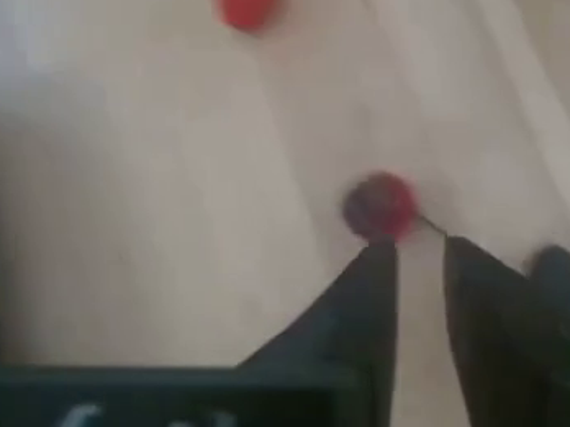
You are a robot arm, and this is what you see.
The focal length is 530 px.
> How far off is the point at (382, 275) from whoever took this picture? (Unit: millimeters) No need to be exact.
87 mm
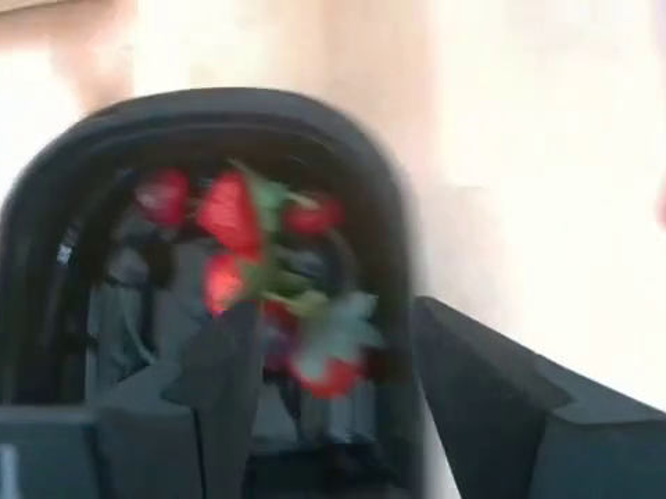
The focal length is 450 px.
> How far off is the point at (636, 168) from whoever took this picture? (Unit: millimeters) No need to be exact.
199 mm
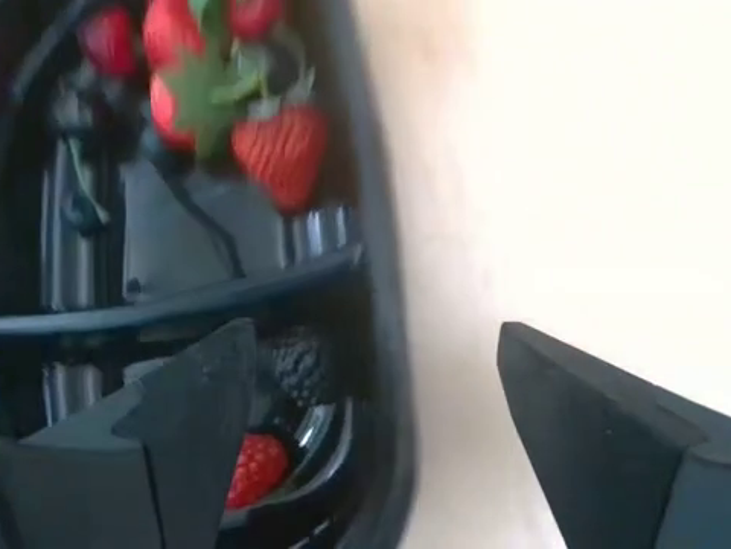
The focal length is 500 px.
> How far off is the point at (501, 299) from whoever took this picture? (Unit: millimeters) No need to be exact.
167 mm
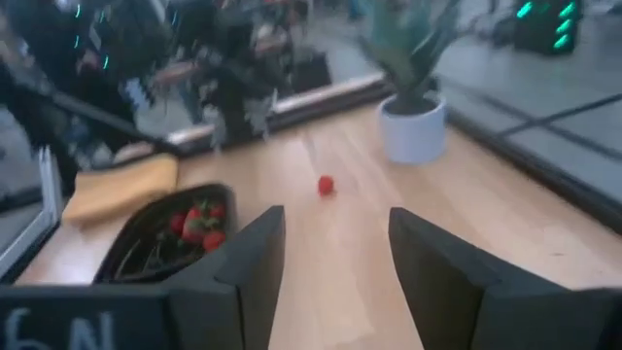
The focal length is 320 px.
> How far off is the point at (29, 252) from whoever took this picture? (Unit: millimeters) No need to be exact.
504 mm
